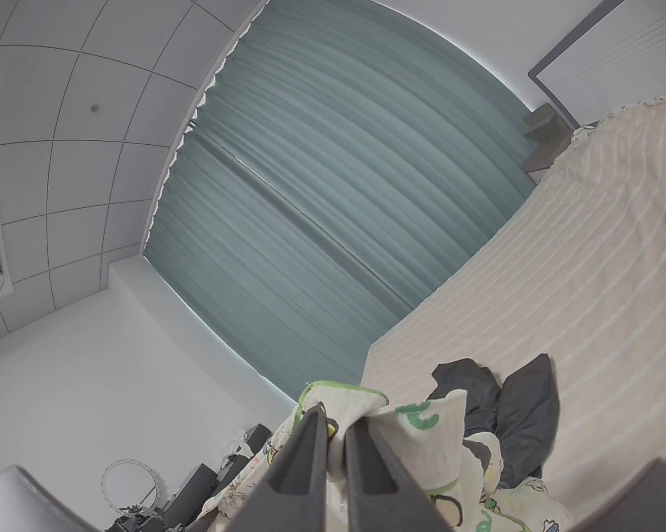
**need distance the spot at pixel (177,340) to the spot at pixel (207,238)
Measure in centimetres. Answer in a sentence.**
The estimated distance from the spot at pixel (207,238) to the spot at pixel (177,340) is 108.0 centimetres.

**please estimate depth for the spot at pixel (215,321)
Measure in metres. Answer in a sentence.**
Looking through the camera, the spot at pixel (215,321) is about 2.301 metres away.

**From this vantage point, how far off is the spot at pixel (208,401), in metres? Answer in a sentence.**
In this image, the depth of the spot at pixel (208,401) is roughly 1.980 metres.

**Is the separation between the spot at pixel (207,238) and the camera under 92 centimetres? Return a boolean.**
false

